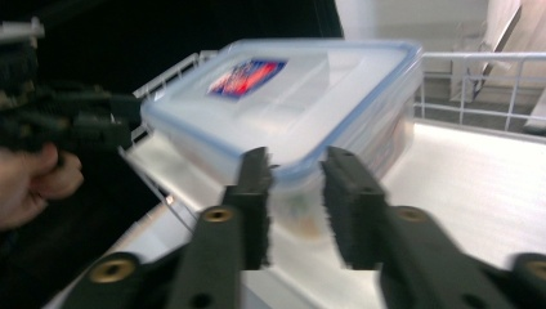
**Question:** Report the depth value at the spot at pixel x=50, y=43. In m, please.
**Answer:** The depth is 0.92m.

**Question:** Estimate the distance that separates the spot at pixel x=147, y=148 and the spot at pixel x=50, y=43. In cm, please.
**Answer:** approx 91cm

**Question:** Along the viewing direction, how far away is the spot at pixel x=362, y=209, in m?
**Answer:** I'd say 0.07m.

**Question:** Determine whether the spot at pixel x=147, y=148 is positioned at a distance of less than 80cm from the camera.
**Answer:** Yes.

